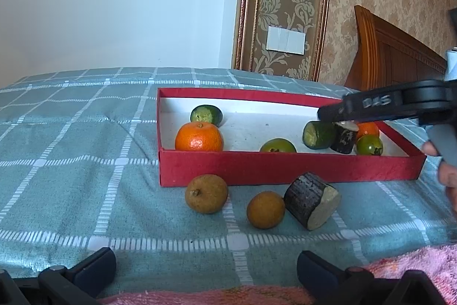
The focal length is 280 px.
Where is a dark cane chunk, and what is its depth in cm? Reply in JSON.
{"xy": [312, 200], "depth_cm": 17.8}
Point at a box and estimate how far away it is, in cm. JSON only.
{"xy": [288, 170], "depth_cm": 22.7}
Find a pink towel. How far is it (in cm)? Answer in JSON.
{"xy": [214, 302], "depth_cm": 12.2}
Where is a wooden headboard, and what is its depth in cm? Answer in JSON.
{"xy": [395, 51], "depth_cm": 105.5}
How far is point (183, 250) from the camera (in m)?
0.17
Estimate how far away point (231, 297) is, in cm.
12.6
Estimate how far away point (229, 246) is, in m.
0.17
